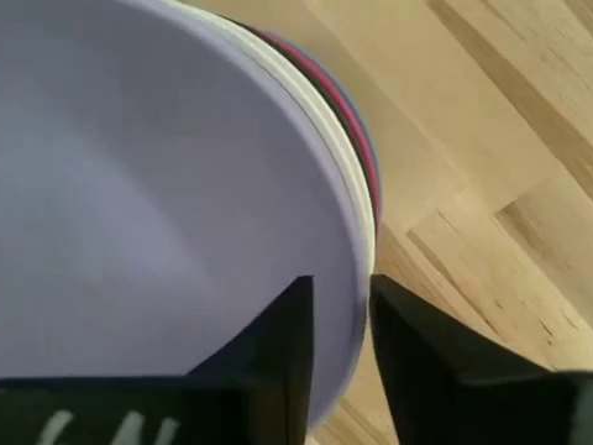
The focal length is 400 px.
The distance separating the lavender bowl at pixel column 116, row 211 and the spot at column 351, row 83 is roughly 14 cm.
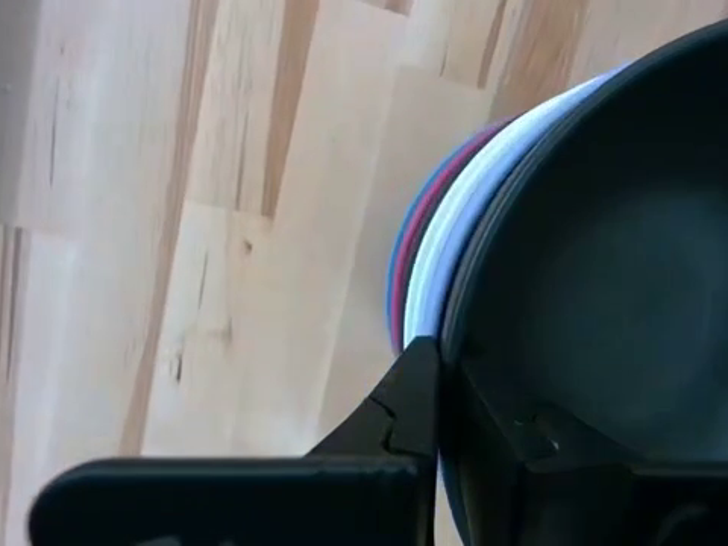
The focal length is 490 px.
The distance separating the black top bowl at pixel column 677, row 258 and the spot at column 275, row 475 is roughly 14 cm.
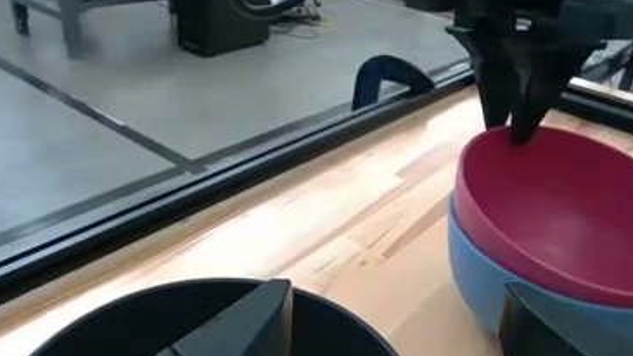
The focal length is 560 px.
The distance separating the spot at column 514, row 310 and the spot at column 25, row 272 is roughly 33 cm.
